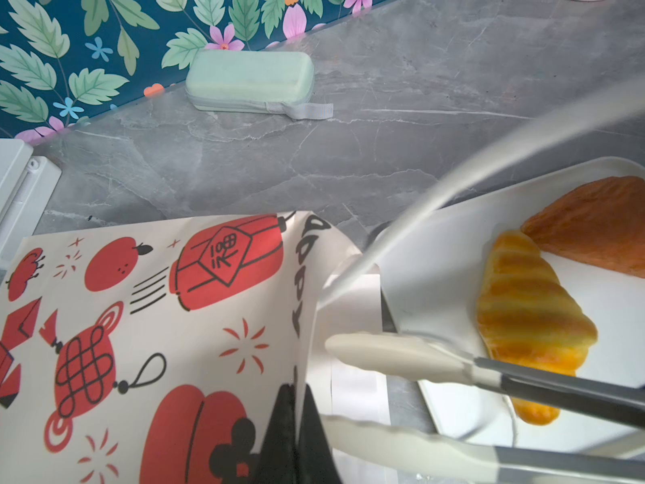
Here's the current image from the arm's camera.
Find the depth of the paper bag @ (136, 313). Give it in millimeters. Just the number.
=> 160
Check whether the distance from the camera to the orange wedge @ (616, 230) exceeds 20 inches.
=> No
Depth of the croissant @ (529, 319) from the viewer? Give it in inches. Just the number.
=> 8.9
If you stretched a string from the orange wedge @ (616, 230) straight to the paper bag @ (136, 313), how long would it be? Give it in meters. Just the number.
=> 0.386
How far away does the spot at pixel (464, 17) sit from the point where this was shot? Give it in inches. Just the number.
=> 17.4
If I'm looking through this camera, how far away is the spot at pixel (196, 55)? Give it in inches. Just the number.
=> 14.1
